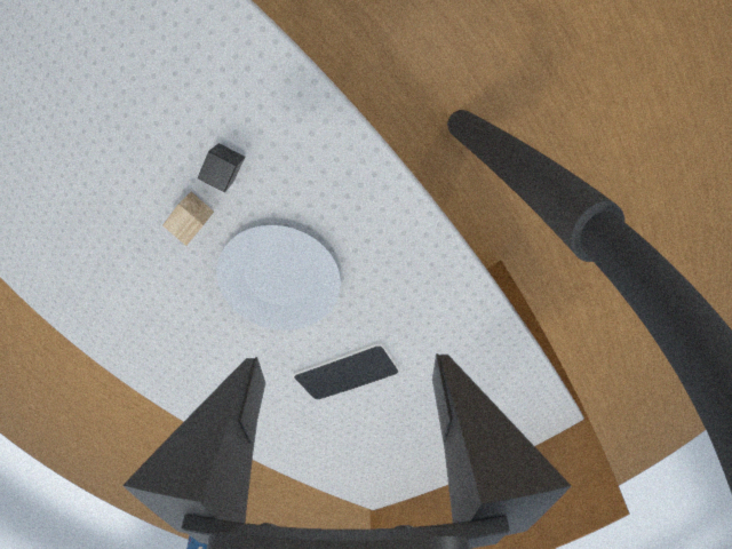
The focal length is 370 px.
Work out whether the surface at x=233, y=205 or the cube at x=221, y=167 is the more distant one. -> surface at x=233, y=205
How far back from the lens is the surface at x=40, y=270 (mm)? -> 432
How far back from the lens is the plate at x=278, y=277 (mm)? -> 449
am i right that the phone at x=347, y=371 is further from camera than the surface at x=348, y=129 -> yes
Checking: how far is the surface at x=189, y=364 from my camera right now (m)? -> 0.542
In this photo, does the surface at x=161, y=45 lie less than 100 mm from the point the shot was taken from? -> no
